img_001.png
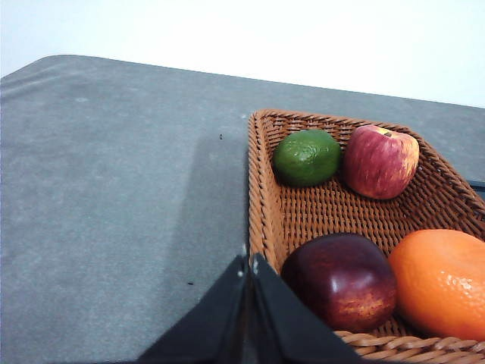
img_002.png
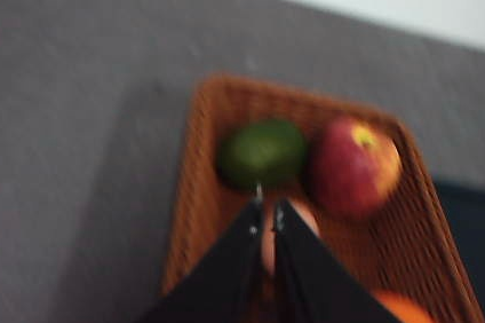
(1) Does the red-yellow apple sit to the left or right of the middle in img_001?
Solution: Right
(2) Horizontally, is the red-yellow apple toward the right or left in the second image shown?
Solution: Right
